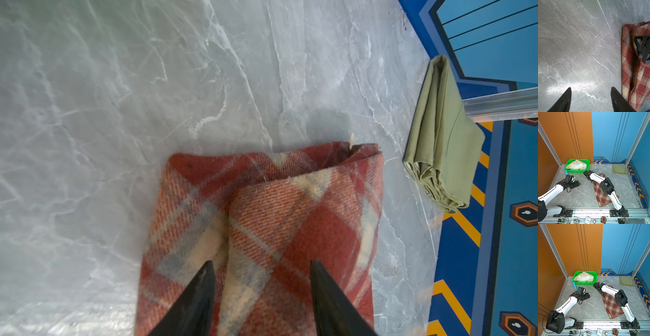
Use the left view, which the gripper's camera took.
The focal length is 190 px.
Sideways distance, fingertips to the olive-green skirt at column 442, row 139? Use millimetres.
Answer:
283mm right.
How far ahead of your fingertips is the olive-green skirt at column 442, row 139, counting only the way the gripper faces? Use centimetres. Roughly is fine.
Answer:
~21cm.
